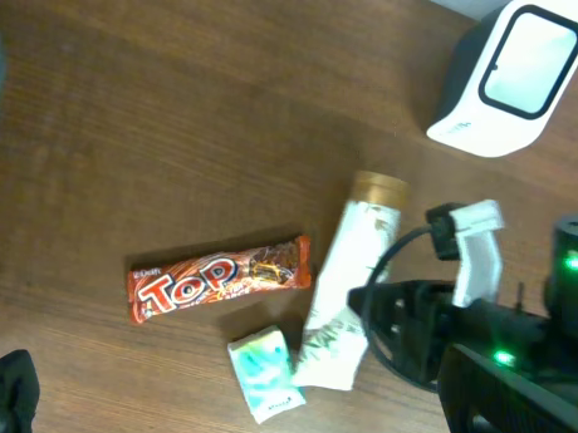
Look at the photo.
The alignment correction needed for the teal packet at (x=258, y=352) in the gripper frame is 1.6 cm right and 20.5 cm down.
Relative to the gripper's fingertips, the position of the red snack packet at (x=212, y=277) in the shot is higher.
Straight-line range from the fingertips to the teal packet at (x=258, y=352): 30.5 cm.
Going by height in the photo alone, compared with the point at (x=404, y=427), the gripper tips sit higher.
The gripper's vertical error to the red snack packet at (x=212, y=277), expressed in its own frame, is 13.9 cm down.
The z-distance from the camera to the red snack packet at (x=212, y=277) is 38.3 cm.
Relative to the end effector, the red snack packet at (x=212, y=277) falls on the left.
